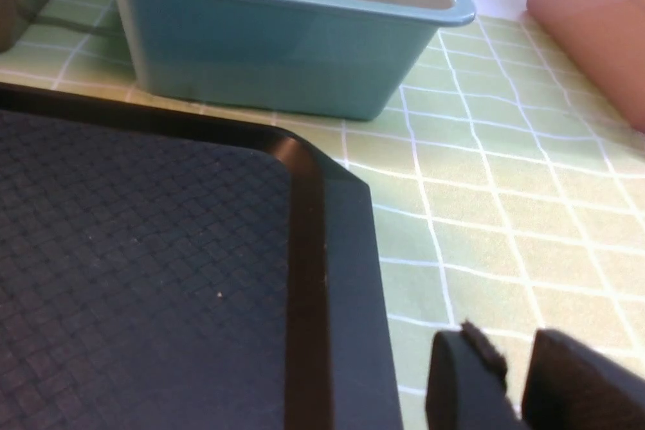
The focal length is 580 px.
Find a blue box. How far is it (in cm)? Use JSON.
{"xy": [281, 55], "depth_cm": 35.0}
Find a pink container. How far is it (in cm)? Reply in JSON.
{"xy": [603, 49], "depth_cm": 48.1}
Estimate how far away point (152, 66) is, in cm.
36.1
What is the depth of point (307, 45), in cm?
34.4
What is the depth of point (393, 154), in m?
0.38
